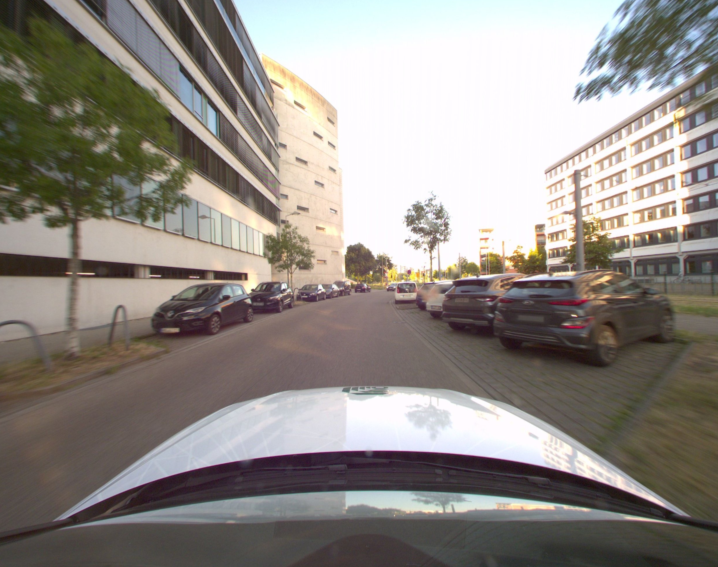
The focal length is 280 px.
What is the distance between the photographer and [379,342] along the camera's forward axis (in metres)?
7.42

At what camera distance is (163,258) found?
1355 centimetres

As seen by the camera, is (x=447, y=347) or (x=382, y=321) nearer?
(x=447, y=347)

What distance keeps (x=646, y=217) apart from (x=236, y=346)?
52.9 metres

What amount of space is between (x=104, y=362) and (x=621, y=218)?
57.7 m

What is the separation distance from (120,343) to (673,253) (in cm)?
5281

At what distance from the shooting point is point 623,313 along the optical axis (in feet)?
16.3

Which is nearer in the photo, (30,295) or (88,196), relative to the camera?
(88,196)

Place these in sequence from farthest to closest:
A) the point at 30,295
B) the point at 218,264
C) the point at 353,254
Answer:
the point at 353,254, the point at 218,264, the point at 30,295

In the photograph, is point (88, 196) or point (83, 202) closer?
point (83, 202)

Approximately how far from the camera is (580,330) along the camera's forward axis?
14.7 ft

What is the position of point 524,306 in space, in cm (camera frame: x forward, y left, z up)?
(513, -302, -42)

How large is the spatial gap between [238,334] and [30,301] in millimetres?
5749

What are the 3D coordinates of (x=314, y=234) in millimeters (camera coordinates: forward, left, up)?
(38516, 6138, 6651)

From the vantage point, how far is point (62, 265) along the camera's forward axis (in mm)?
11184

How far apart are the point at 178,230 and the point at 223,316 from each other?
325 inches

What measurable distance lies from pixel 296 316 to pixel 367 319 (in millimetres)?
3657

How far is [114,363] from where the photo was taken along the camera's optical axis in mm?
5201

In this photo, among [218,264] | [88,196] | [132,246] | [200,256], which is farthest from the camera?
[218,264]

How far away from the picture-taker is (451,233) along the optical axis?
17.8 metres

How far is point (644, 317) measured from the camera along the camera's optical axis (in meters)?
5.37

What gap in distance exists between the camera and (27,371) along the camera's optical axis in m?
4.61

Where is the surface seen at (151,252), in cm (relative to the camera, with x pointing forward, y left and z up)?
(1281, 937, 138)
